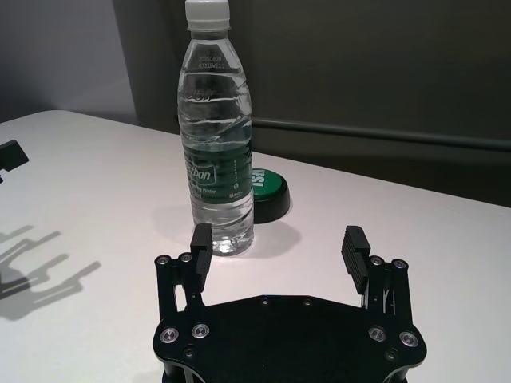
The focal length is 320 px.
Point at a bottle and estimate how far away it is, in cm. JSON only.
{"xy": [213, 96], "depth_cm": 24.1}
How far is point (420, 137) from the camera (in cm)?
68.7
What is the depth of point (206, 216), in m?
0.30
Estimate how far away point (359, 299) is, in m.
0.28
